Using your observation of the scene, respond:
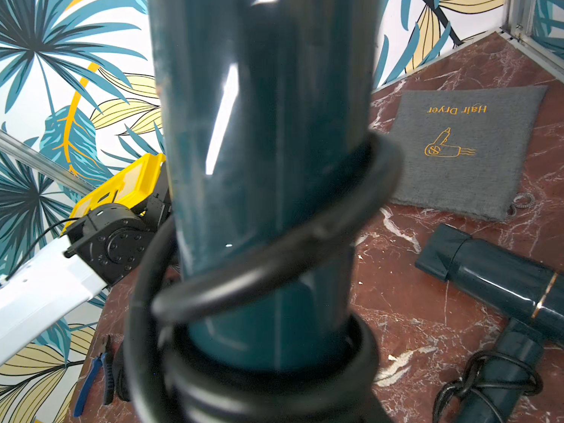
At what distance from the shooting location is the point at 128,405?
1.697ft

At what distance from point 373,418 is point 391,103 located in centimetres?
60.6

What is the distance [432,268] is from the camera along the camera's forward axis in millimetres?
338

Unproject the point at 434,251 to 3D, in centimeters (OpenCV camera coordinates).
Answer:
(19.9, 4.8, 34.2)

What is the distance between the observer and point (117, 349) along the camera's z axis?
62.4 cm

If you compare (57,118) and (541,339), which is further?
(57,118)

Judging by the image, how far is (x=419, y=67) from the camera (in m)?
0.586

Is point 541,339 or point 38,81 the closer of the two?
point 541,339

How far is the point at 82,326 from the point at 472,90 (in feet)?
3.635

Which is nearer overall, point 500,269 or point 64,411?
point 500,269

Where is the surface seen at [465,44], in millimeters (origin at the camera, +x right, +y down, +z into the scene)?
(397, -337, 552)

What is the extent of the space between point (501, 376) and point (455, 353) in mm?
60

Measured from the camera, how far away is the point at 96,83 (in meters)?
0.594

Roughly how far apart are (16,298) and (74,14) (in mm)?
547

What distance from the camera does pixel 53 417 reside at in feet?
2.079

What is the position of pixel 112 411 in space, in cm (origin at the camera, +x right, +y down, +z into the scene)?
(-35.5, 39.0, 53.4)

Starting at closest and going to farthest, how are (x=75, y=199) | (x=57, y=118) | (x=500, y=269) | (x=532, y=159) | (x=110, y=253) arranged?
(x=110, y=253) → (x=500, y=269) → (x=532, y=159) → (x=57, y=118) → (x=75, y=199)

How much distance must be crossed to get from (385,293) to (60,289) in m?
0.403

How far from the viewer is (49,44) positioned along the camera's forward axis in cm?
52.6

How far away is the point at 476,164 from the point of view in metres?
0.406

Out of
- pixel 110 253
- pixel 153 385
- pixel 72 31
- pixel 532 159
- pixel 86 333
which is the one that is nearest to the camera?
pixel 153 385

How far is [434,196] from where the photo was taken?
408mm

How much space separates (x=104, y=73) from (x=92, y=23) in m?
0.096
